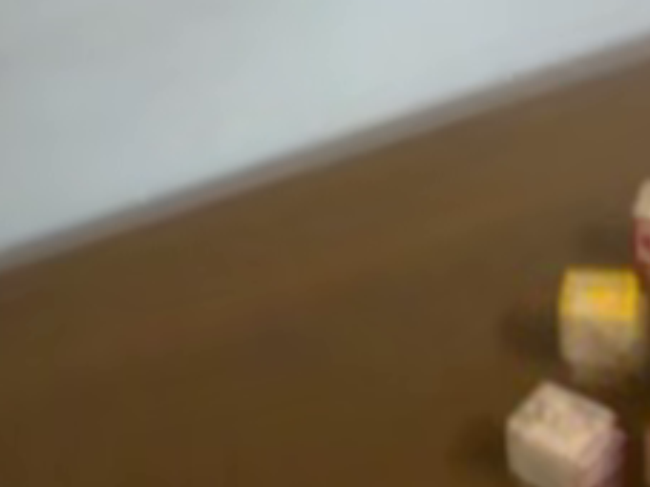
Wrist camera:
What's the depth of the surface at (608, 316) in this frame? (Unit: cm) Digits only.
44.6
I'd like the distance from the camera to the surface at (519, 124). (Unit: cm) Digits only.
64.7
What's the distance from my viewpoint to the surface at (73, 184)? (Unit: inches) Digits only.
25.2
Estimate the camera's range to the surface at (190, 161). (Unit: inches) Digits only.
26.0
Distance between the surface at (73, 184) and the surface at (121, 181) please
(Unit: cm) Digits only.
3.5
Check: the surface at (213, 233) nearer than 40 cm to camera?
nope
